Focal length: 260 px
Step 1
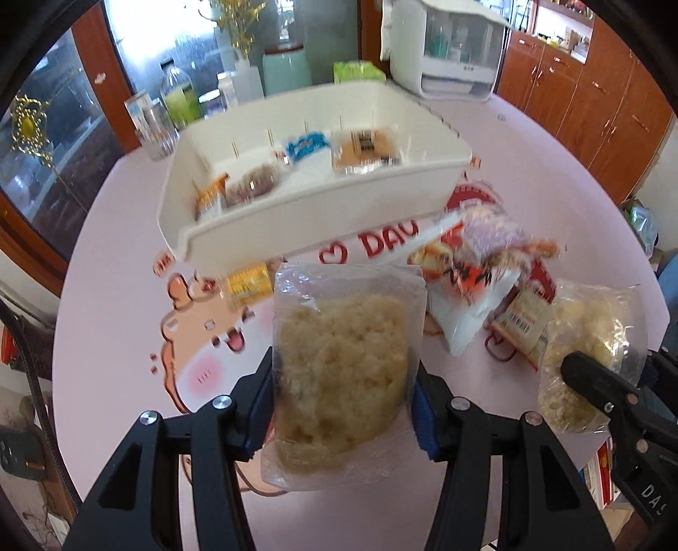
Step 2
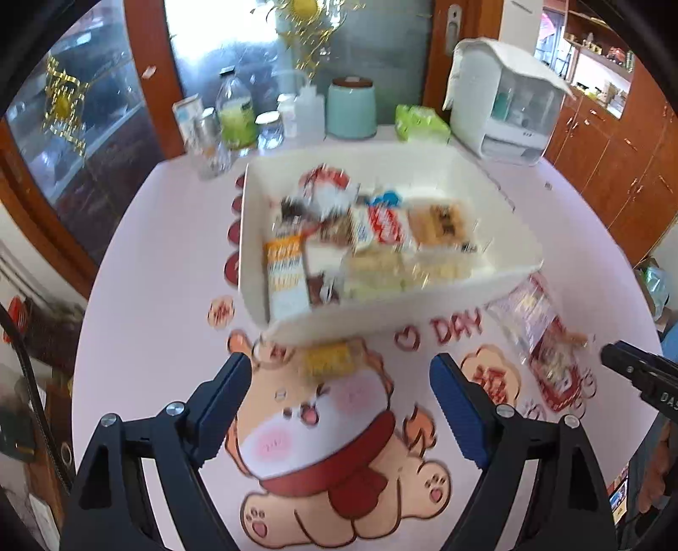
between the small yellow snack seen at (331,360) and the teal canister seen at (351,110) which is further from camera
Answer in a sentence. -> The teal canister sits farther back.
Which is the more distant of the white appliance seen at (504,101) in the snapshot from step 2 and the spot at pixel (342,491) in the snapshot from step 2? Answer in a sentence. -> That would be the white appliance seen at (504,101) in the snapshot from step 2.
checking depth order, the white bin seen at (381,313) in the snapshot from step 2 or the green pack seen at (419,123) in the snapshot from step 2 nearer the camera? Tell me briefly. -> Looks like the white bin.
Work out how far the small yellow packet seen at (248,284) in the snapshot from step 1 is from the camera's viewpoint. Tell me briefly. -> About 0.232 m from the camera.
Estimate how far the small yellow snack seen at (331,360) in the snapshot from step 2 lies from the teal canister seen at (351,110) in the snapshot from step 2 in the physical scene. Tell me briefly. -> Estimated: 0.475 m.
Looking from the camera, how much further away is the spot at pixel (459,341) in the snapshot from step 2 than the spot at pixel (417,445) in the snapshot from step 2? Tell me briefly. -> By about 0.057 m.
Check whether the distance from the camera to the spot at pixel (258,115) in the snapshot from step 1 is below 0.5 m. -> yep
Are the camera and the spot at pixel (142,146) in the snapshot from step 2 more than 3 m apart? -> nope
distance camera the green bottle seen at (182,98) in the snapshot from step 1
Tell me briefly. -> Roughly 0.364 m from the viewpoint.
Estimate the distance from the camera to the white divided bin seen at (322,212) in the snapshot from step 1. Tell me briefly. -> About 0.223 m.
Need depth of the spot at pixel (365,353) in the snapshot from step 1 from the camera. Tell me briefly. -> About 0.095 m from the camera.
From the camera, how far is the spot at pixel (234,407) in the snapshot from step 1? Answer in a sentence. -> It's about 0.073 m away.
